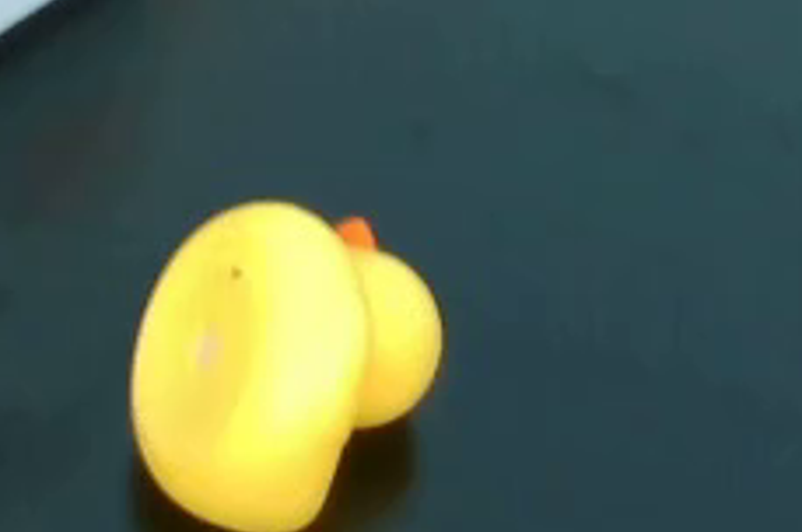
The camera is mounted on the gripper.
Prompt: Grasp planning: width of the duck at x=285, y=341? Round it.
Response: 2 in

